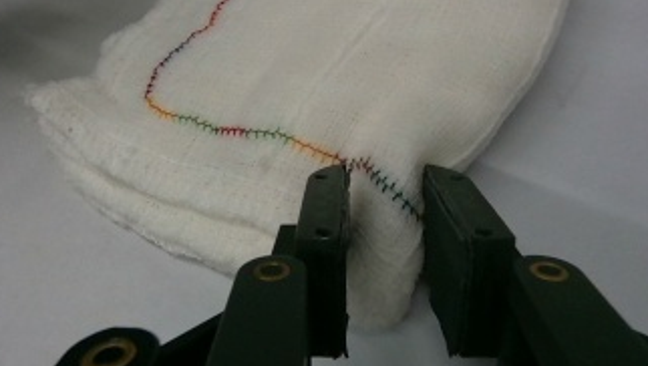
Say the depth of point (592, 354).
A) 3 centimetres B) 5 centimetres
B
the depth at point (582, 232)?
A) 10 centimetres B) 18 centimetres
A
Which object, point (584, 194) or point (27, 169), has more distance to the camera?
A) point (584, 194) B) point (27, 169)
B
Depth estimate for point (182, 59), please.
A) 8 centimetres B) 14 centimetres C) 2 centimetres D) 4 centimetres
B
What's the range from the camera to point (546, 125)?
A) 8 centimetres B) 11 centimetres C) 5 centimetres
B
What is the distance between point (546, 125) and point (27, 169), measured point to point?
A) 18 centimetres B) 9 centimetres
A
